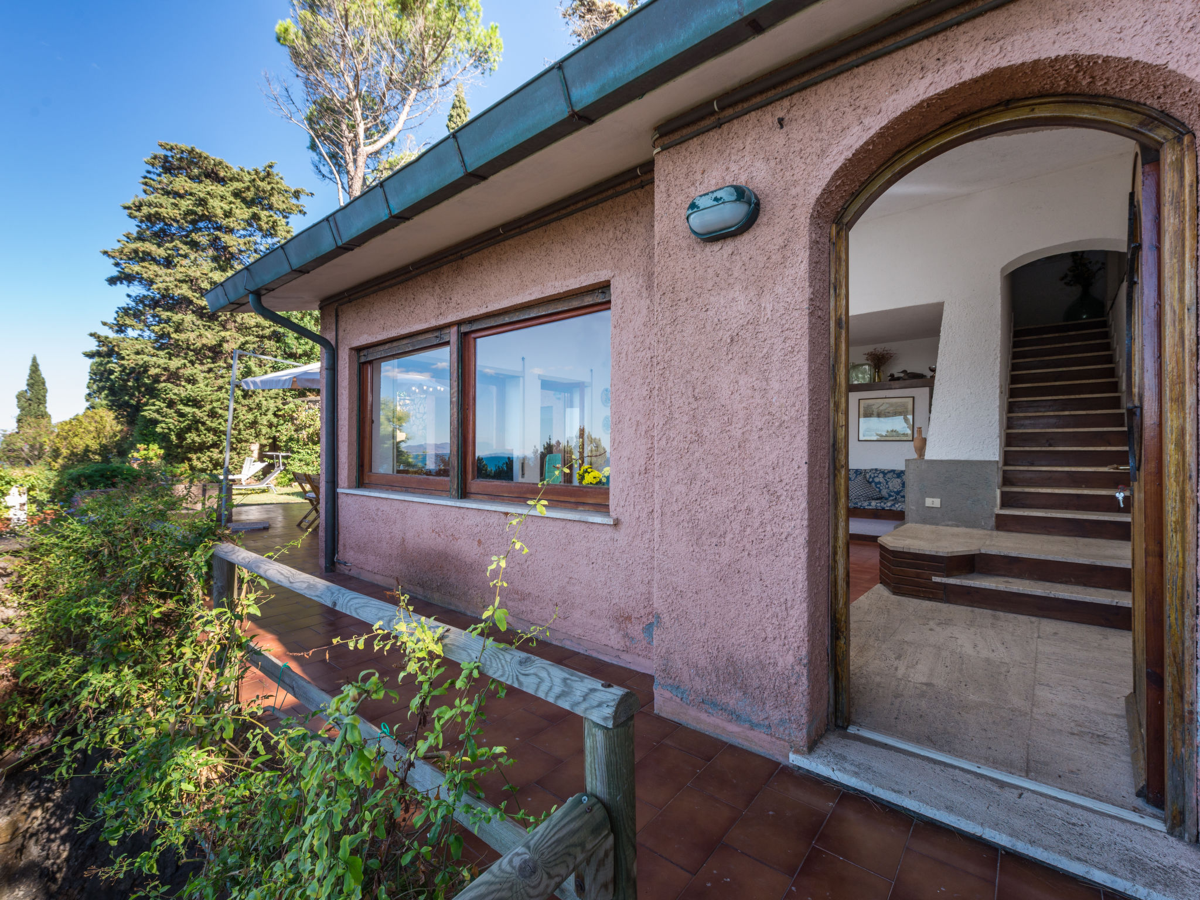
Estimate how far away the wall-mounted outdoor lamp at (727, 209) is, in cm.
201.6
